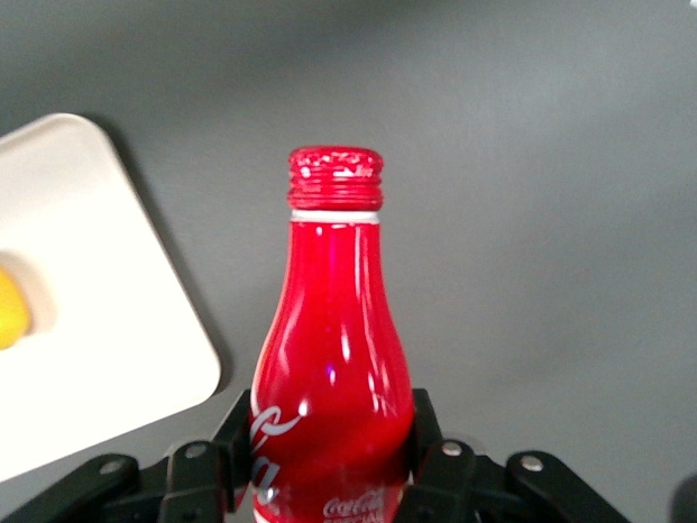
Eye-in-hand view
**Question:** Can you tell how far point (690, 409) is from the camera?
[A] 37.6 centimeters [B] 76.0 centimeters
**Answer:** A

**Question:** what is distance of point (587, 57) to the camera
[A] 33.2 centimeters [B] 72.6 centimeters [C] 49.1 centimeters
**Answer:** A

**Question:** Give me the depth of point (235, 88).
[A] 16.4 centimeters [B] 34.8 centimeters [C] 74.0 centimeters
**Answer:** B

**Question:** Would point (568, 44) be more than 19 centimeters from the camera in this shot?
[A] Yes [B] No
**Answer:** A

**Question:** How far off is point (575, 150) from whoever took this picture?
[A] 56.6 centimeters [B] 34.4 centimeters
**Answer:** B

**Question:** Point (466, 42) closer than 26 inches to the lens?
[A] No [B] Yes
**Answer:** B

